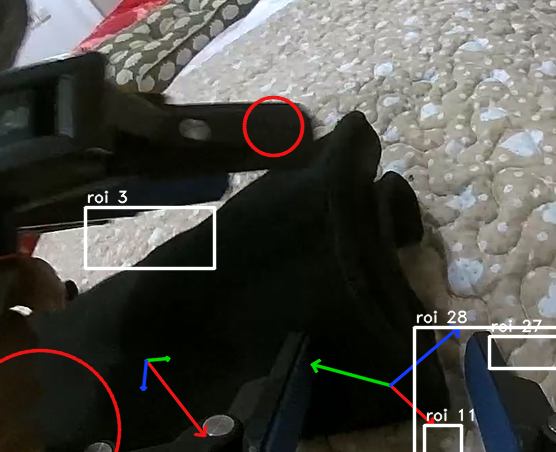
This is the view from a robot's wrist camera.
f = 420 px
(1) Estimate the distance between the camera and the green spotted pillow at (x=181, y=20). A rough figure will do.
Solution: 825 millimetres
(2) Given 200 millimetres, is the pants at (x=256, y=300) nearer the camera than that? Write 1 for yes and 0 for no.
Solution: 1
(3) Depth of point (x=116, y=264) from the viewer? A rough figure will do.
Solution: 337 millimetres
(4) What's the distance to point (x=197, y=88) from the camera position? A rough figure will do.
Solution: 554 millimetres
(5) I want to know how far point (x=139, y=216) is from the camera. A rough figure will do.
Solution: 372 millimetres
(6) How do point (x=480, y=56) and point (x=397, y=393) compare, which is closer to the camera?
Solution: Point (x=397, y=393)
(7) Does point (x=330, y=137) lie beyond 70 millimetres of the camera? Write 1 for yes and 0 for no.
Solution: 1
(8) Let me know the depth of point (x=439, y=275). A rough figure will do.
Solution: 132 millimetres
